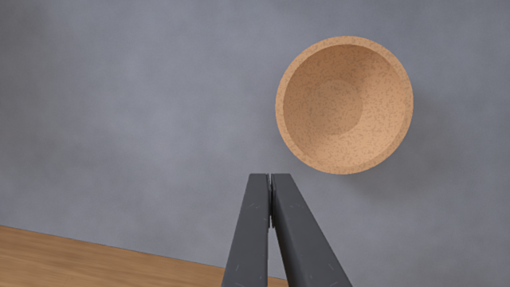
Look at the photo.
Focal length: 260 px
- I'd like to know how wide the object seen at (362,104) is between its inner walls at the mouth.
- 3.1 inches
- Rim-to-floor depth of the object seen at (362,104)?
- 0.8 inches
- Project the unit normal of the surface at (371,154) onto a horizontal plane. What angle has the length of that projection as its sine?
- 57°
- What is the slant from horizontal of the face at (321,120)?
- 0°
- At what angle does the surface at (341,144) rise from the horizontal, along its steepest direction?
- 39°
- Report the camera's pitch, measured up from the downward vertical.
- 6°
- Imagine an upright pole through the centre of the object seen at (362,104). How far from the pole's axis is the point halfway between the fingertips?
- 2.6 inches
